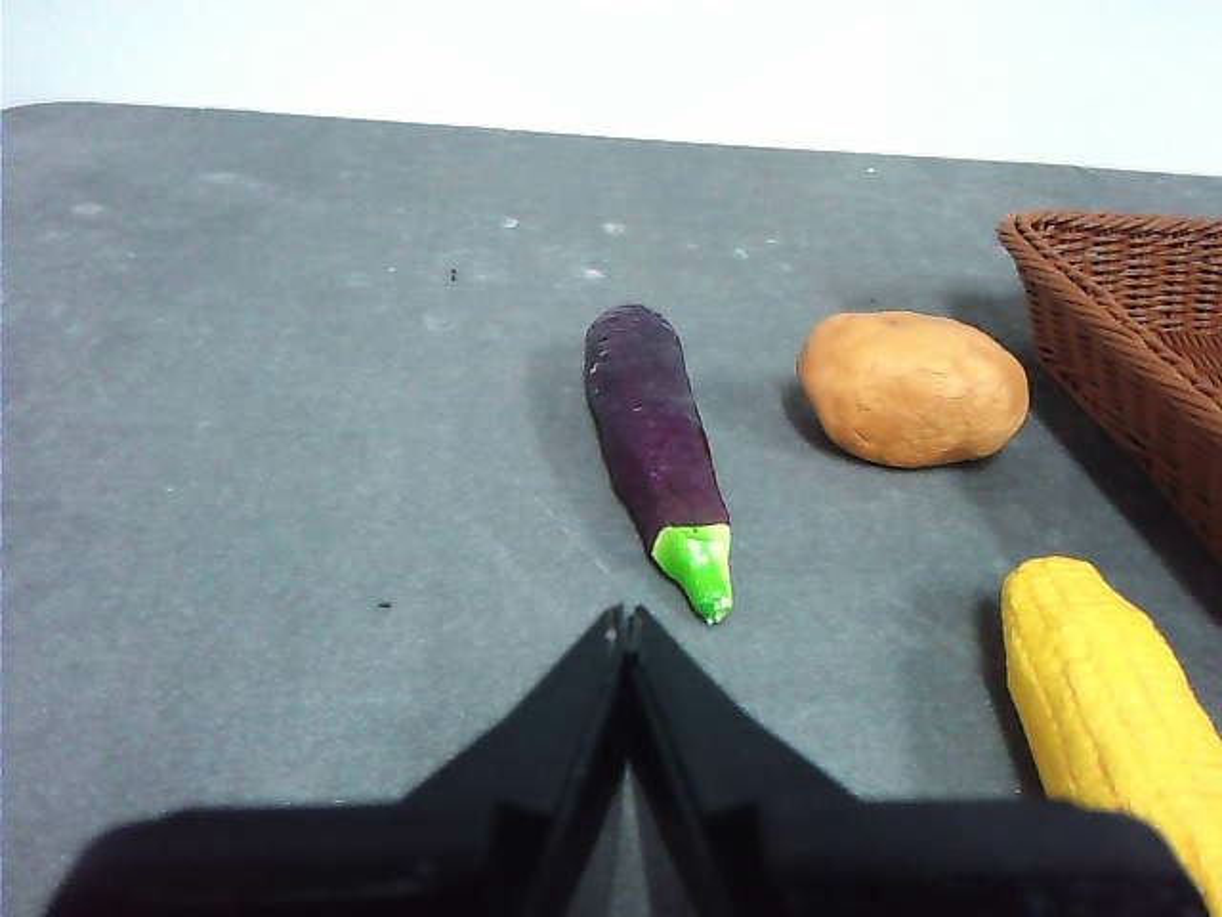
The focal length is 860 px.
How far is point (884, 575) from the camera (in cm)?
30.8
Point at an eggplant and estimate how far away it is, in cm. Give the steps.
Pixel: (653, 436)
Edge pixels: (611, 481), (710, 453)
Size in pixels = √((710 - 611)² + (481 - 453)²) = 103 px
Real size ≈ 3.8 cm
Distance from the camera = focal length × real size / size in pixels = 860 × 3.8 / 103 = 31.7 cm
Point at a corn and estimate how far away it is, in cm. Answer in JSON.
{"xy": [1114, 717], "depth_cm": 21.7}
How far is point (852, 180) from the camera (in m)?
0.671
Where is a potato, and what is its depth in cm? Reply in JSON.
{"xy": [909, 388], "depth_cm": 33.2}
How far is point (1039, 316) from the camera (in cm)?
41.7
